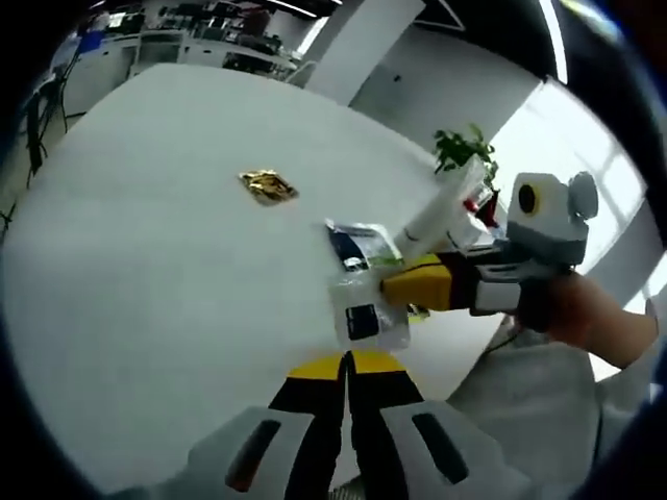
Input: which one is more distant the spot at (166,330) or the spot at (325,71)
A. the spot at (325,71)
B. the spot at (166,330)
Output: A
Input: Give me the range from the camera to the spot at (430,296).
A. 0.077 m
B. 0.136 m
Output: B
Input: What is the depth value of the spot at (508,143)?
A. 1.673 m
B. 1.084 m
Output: A
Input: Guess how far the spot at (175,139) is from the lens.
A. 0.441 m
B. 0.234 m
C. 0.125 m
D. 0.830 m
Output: B
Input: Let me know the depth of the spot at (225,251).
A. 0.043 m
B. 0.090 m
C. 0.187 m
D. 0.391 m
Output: C
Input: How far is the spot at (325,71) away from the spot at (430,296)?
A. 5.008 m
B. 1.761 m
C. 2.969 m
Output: C
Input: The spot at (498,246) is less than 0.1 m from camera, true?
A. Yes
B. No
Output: B
